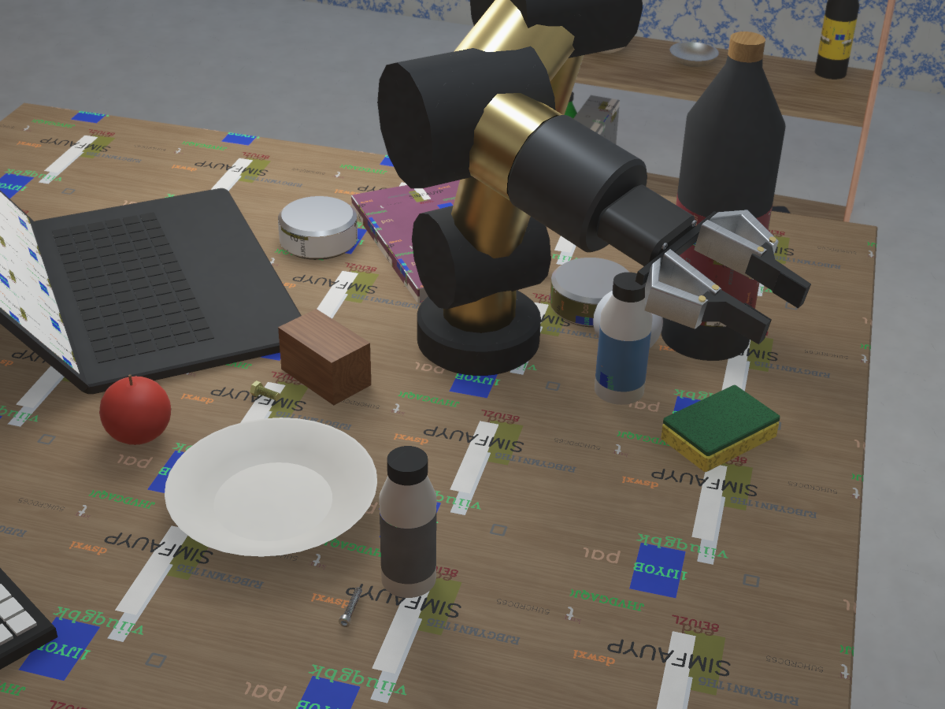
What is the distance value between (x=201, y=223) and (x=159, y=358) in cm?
25.4

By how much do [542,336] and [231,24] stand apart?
249.4 cm

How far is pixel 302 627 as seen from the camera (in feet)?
3.345

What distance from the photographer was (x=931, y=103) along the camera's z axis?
128.07 inches

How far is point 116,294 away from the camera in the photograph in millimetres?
1364

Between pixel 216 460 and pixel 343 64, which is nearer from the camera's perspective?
pixel 216 460

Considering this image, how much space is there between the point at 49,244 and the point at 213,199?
0.620 feet

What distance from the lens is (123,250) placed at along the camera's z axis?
1434 millimetres

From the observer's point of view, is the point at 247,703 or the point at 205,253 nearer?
the point at 247,703

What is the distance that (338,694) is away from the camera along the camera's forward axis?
0.968 meters

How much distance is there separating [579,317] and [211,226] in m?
0.426

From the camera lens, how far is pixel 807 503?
1.145 meters

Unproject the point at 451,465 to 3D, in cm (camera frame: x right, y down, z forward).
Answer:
(-1.8, 9.7, 117.6)

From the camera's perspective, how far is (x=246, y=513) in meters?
1.116

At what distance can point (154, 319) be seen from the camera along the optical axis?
4.359ft

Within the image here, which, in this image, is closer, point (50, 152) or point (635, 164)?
point (635, 164)

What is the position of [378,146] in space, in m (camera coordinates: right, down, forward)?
(-0.209, -0.464, 3.014)
